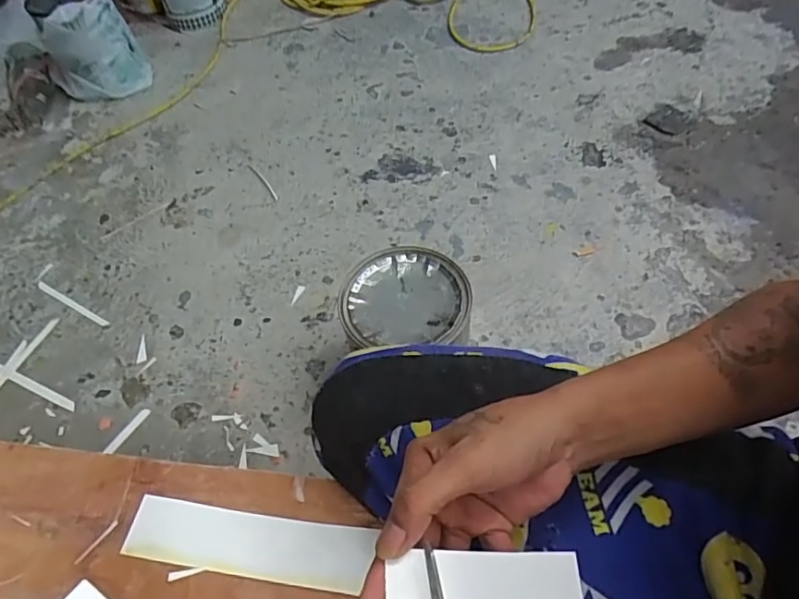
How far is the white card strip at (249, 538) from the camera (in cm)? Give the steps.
Edges: (131, 523), (371, 564)
Actual span ≈ 21.9 cm
Span in pixels = sqrt((371 - 131)^2 + (564 - 523)^2) = 243 px
Focal length ≈ 540 px
Distance from the camera = focal length * actual span / span in pixels = 540 * 21.9 / 243 = 48.7 cm
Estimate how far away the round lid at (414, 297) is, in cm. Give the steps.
Edges: (338, 298), (473, 297)
Actual span ≈ 16.7 cm
Span in pixels = sqrt((473 - 338)^2 + (298 - 297)^2) = 135 px
Distance from the camera = focal length * actual span / span in pixels = 540 * 16.7 / 135 = 66.8 cm
